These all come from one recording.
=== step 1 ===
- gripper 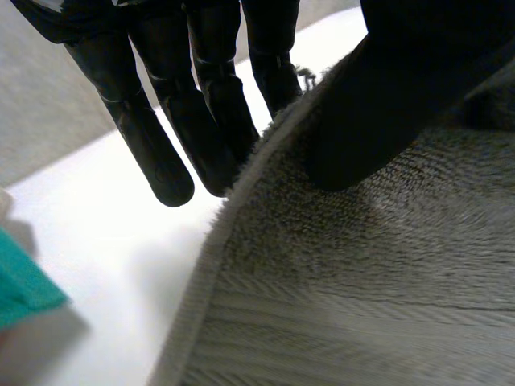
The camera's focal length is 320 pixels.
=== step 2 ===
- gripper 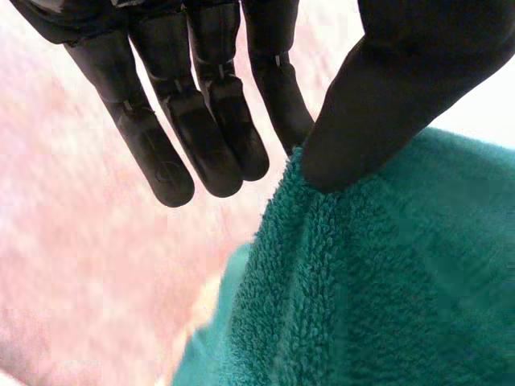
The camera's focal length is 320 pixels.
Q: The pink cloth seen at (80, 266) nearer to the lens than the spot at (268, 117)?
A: yes
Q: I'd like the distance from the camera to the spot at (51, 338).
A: 45.1 centimeters
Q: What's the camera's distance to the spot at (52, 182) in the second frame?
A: 45.8 centimeters
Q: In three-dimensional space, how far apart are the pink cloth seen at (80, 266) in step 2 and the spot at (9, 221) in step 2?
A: 11.3 centimeters
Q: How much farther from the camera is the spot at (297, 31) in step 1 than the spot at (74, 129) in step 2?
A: 31.4 centimeters
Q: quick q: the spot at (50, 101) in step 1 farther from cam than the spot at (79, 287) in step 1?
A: yes
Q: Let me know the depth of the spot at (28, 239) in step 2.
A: 44.6 centimeters
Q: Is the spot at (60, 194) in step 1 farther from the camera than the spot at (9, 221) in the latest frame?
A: no
